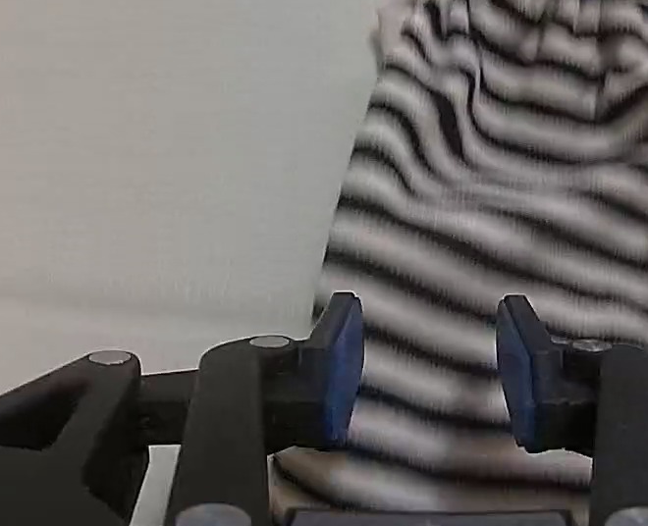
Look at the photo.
Say how far the spot at (539, 365) is from the spot at (556, 437). Report lengths in m. No need to be exact.
0.01 m
Please tell me the depth of the spot at (140, 203) as seen from the camera. Report lengths in m. No need to be exact.
0.26 m
what is distance of the spot at (111, 389) to the camera
Report lengths in m. No need to be exact.
0.09 m
